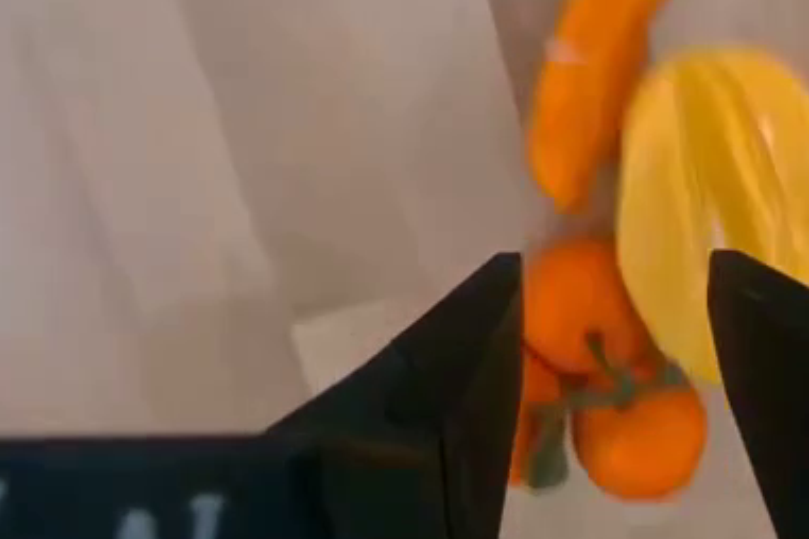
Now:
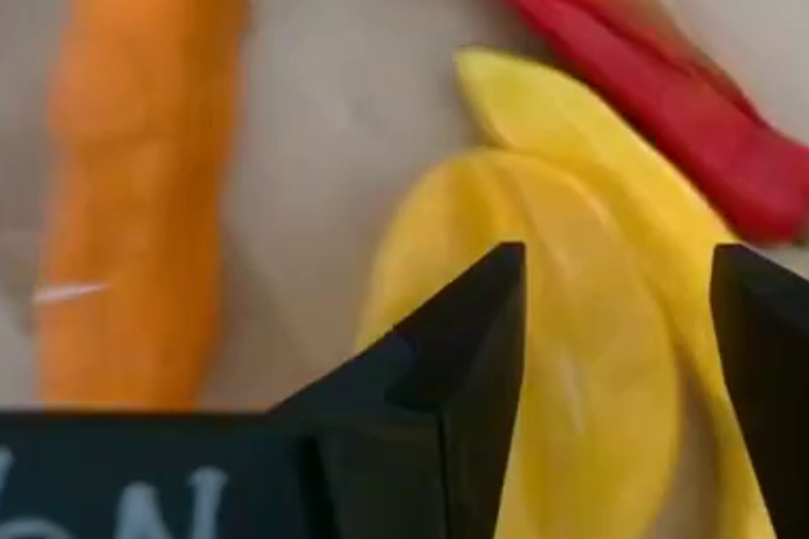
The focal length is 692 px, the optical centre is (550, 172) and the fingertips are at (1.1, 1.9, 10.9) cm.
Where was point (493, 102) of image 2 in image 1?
out of view
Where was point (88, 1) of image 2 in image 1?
out of view
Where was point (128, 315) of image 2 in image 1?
[592, 85]
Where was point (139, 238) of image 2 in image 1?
[612, 35]
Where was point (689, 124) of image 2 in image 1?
out of view
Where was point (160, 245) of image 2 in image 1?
[623, 44]
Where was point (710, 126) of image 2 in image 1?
out of view
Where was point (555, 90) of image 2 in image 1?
out of view
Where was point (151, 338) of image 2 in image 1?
[599, 105]
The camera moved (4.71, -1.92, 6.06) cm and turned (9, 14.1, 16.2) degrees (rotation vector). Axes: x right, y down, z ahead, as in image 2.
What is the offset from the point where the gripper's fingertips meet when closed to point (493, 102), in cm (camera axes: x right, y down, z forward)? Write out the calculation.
Match in image 1: out of view, so can't triangulate
Estimated depth: about 17.5 cm
Right of the camera = (x - centre x) * depth / focal length = (493 - 550) * 17.5 / 692 = -1.4 cm
Down from the camera = (y - centre y) * depth / focal length = (102 - 172) * 17.5 / 692 = -1.8 cm
From the fingertips = (right, down, depth) - fingertips = (-1.4, -1.8, 17.5) - (1.1, 1.9, 10.9) = (-2.5, -3.7, 6.6) cm
If I closed now, would that point be between the fingertips? no
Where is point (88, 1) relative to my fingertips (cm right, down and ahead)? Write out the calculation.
Match in image 1: out of view, so can't triangulate
Estimated depth: about 13.6 cm
Right of the camera = (x - centre x) * depth / focal length = (88 - 550) * 13.6 / 692 = -9.1 cm
Down from the camera = (y - centre y) * depth / focal length = (1 - 172) * 13.6 / 692 = -3.4 cm
From the fingertips = (right, down, depth) - fingertips = (-9.1, -3.4, 13.6) - (1.1, 1.9, 10.9) = (-10.2, -5.3, 2.7) cm
If I closed now, would that point be between the fingertips? no
